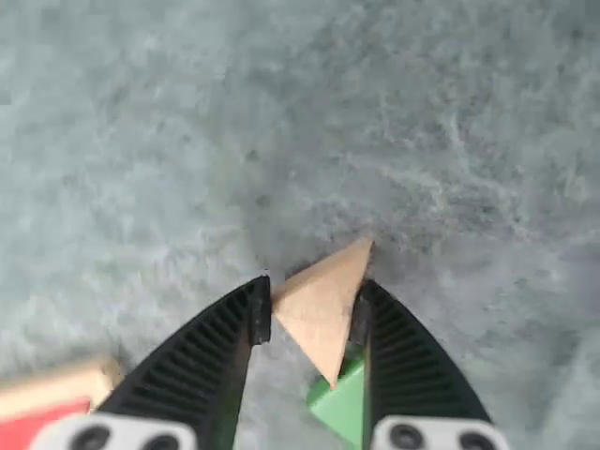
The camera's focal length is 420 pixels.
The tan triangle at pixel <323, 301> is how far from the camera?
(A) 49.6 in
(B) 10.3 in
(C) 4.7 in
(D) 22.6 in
C
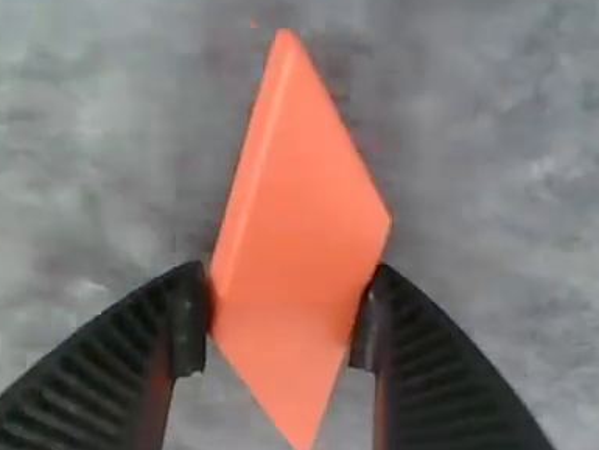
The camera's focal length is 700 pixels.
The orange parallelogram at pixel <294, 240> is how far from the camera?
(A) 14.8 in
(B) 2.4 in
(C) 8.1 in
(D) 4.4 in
D
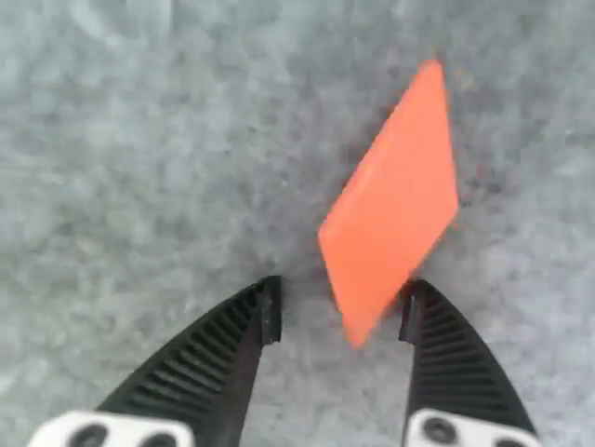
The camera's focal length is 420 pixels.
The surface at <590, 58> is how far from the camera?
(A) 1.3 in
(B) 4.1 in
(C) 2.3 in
B
